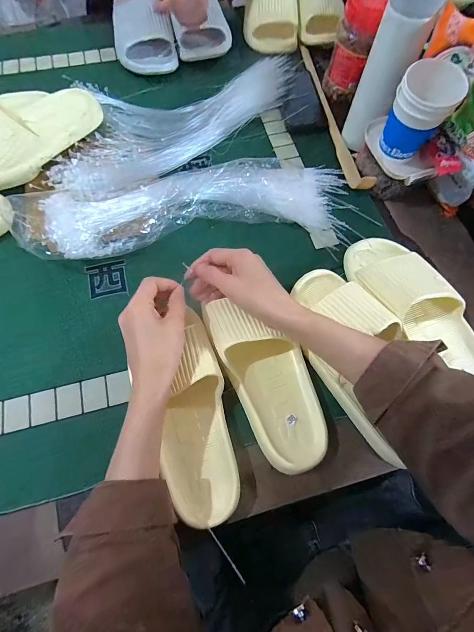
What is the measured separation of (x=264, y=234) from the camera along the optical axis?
47.1 centimetres

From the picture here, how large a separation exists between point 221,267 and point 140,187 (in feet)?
0.738

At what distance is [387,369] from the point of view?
0.285 m

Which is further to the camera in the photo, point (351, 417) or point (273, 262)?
point (273, 262)

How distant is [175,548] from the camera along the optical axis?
0.916ft

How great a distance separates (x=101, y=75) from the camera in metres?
0.599

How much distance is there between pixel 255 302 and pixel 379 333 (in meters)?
0.145

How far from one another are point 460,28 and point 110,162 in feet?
1.618

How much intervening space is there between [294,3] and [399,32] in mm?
339

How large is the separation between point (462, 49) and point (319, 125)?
22.9 cm

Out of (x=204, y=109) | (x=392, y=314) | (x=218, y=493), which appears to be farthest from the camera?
(x=204, y=109)

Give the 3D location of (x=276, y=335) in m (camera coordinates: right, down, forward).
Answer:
(0.045, 0.023, 0.348)

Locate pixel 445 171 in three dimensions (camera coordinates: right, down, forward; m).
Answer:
(0.289, -0.200, 0.417)

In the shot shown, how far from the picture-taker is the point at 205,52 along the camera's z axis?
0.589m

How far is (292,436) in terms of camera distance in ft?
1.126

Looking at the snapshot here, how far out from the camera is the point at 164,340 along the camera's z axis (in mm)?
311

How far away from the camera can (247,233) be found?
472mm

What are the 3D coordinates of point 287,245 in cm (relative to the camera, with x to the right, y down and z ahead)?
(7.9, -11.0, 47.2)

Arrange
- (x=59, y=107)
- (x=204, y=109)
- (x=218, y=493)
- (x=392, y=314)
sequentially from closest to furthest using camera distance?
(x=218, y=493) < (x=392, y=314) < (x=59, y=107) < (x=204, y=109)

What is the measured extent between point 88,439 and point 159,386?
0.455 feet

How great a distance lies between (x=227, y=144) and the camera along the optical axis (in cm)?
51.5

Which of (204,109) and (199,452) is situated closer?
(199,452)

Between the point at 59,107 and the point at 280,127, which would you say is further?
the point at 280,127
